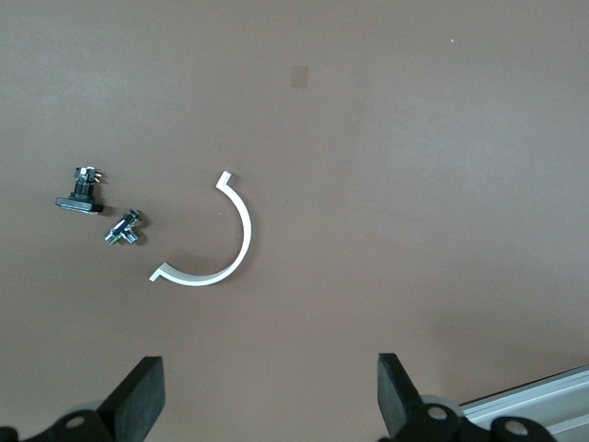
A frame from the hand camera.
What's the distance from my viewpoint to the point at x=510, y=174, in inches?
around 20.8 in
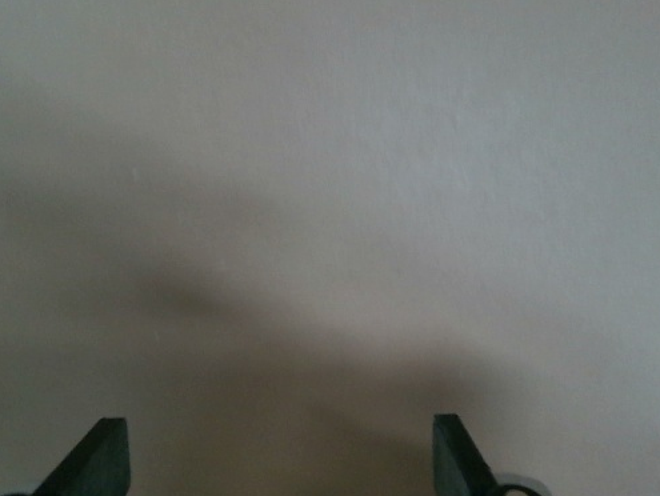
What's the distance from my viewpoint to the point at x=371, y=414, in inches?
around 11.9 in
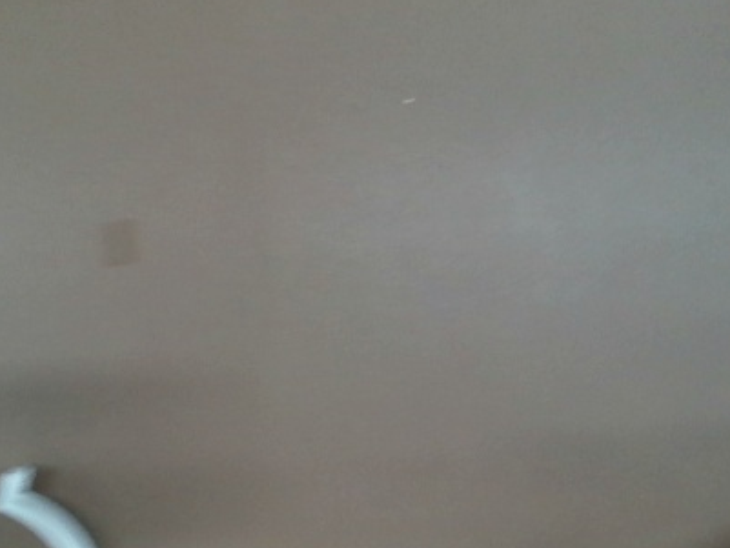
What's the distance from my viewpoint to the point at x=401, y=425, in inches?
around 19.3 in
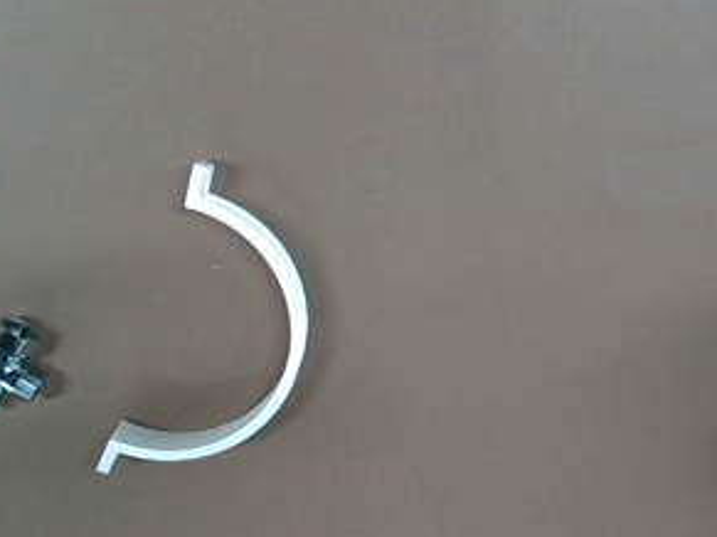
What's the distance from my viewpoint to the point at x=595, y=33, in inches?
around 20.9 in
